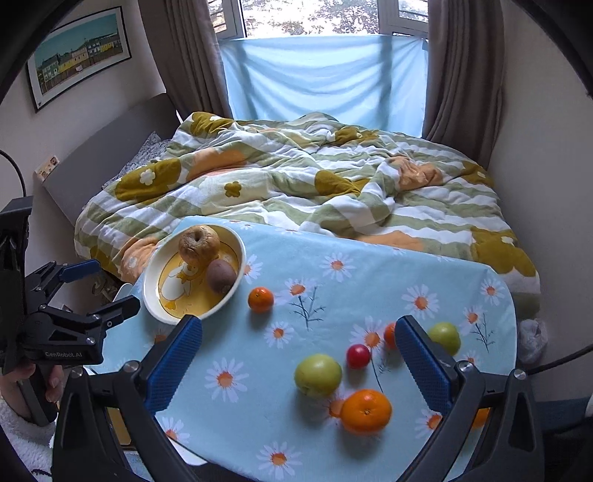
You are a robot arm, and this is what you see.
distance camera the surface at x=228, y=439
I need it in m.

0.21

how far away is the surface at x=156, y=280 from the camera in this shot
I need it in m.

0.36

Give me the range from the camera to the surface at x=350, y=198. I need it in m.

0.61

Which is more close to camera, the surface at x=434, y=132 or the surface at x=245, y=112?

surface at x=434, y=132

